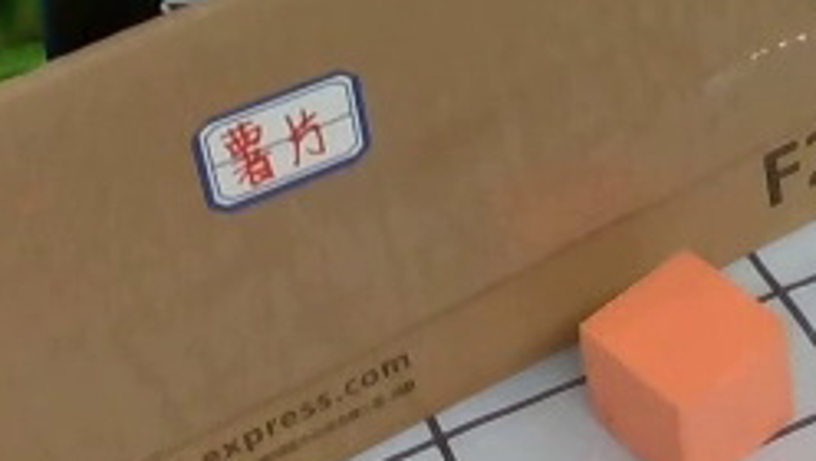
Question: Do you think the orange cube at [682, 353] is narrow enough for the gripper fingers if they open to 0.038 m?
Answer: no

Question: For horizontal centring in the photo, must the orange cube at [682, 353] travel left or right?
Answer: left

